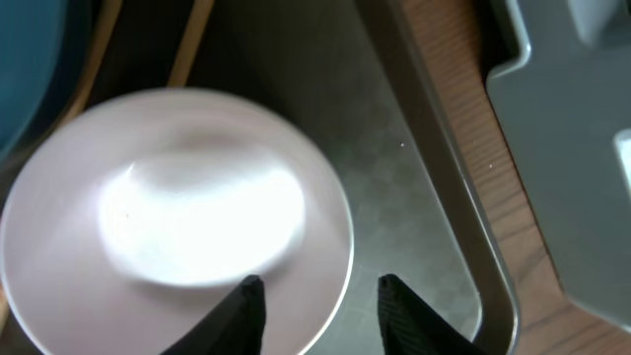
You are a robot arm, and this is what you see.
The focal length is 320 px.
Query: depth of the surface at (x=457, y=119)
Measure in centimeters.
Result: approximately 17.3cm
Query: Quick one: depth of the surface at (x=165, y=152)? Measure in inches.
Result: approximately 5.1in
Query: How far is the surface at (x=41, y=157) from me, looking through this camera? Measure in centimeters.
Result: approximately 9.7cm
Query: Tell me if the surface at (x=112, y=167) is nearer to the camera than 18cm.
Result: yes
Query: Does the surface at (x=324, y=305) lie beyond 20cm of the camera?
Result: no
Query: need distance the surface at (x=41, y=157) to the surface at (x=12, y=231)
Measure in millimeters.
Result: approximately 30mm
